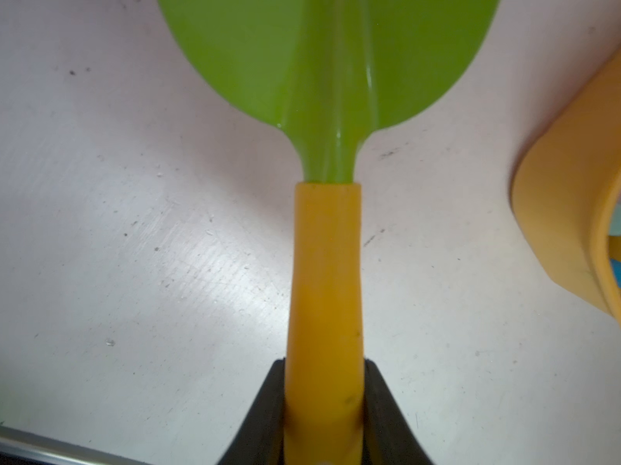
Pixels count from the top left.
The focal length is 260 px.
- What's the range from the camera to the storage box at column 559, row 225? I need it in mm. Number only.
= 150
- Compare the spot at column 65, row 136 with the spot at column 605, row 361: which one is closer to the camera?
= spot at column 65, row 136
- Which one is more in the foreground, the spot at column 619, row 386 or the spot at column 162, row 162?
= spot at column 162, row 162
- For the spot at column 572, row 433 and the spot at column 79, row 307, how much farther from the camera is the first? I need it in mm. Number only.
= 177
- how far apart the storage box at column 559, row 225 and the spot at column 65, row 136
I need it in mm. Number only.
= 265
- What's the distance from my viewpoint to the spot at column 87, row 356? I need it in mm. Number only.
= 158
